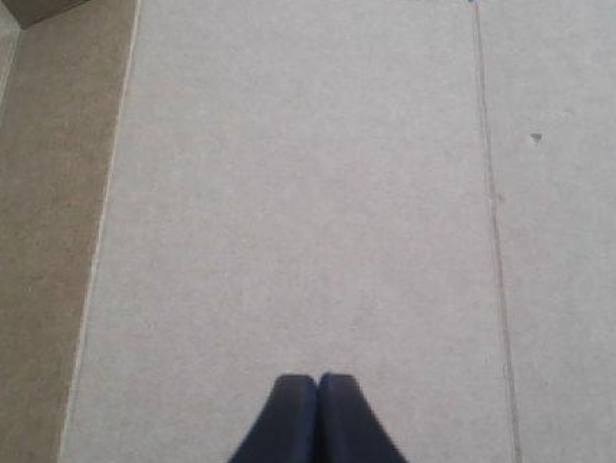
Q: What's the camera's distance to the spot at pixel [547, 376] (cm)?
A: Approx. 30.6 centimetres
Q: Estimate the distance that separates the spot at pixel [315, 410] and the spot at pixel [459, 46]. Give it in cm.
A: Approx. 32.2 centimetres
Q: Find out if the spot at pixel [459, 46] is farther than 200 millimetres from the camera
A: Yes
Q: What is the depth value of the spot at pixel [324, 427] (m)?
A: Approx. 0.098 metres
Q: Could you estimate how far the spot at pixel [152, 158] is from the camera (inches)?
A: Approx. 14.3 inches
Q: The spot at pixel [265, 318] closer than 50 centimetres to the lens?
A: Yes
